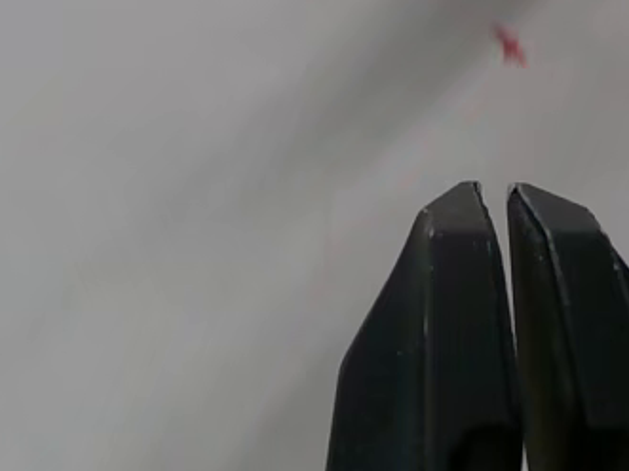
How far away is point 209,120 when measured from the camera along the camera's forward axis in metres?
0.22

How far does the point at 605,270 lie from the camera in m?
0.07

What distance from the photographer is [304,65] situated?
222mm

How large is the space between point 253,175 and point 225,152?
0.01 meters

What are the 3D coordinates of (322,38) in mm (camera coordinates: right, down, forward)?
(2, -60, 226)

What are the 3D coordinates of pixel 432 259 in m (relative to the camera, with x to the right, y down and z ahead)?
(0.012, 0.002, 0.075)

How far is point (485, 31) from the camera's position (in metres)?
0.23

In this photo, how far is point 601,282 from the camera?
0.07 meters

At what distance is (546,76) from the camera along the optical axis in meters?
0.22

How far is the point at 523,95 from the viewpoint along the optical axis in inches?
8.59

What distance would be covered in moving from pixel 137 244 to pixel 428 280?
14.3cm

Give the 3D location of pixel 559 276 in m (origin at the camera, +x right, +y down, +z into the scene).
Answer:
(0.024, 0.004, 0.070)

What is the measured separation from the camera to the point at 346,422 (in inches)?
2.52

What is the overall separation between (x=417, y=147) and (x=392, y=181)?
0.01m

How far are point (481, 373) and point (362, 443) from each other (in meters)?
0.01

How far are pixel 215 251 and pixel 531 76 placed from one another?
107mm

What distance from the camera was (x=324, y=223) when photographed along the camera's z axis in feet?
0.66
